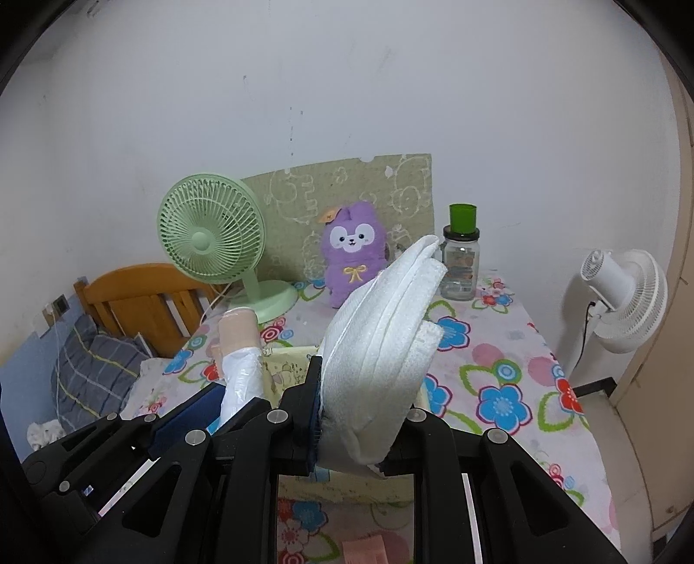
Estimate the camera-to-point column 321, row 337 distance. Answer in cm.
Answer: 47.4 cm
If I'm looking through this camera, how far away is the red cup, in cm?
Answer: no red cup in view
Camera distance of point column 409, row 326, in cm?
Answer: 7.1 cm
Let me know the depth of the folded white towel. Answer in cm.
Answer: 7.2 cm
